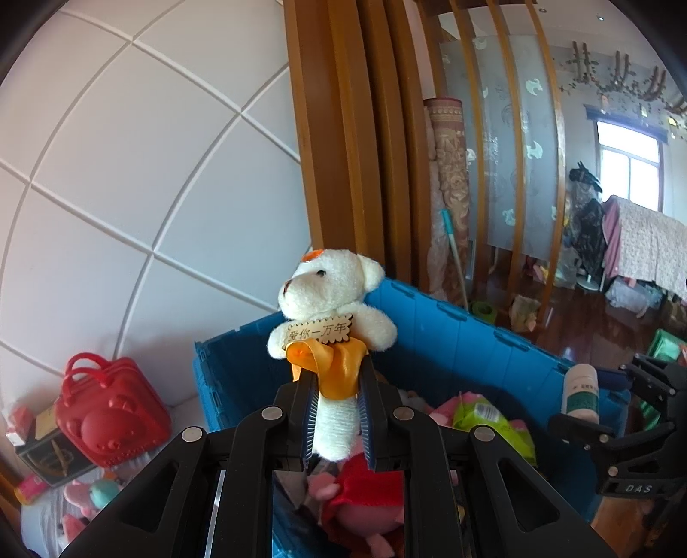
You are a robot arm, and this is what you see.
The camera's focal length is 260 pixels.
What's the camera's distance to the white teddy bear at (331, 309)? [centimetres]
Maybe 12.8 cm.
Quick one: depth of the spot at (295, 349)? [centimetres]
Approximately 10.4 cm.
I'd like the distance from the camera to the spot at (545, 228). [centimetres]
Maybe 98.9 cm.
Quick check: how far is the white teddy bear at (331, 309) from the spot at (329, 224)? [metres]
Approximately 0.621 m.
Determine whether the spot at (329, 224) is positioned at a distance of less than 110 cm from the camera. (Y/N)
Y
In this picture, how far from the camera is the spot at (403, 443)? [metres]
The spot at (403, 443) sits about 0.069 m away.
